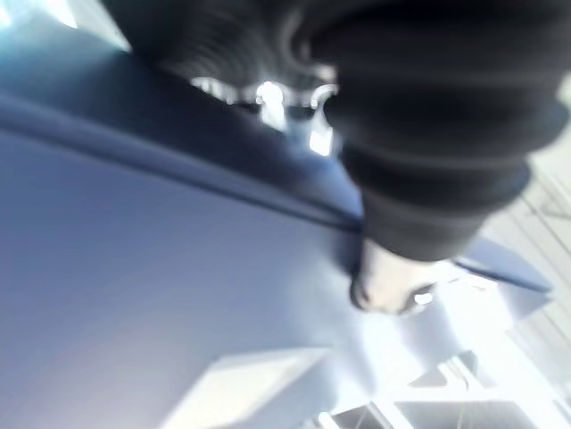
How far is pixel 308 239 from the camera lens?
8.2cm

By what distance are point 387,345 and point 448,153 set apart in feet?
0.52

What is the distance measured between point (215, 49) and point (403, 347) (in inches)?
9.09

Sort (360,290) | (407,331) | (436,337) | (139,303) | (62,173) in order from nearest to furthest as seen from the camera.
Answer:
(62,173) < (139,303) < (360,290) < (407,331) < (436,337)

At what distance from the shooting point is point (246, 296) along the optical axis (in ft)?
0.29

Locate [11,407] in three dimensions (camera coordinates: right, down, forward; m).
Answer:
(-0.086, 0.057, 0.079)

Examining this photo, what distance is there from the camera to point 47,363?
75 mm

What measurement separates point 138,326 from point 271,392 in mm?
90

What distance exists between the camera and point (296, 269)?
89 mm

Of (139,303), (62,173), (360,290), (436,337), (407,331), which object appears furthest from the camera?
(436,337)

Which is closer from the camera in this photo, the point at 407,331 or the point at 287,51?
the point at 287,51

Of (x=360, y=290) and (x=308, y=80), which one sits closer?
(x=308, y=80)

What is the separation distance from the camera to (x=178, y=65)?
0.08 metres

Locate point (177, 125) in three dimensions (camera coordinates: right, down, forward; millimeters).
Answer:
(-28, -23, 65)

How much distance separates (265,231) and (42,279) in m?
0.05

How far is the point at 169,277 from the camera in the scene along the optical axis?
0.239 ft

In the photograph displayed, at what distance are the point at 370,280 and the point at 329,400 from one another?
0.13 metres

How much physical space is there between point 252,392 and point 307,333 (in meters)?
0.05

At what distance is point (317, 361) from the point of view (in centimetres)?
13.8

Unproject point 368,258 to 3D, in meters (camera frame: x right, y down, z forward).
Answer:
(0.025, 0.013, 0.088)

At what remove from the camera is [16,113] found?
0.04 metres

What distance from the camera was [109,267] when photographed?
0.07 metres
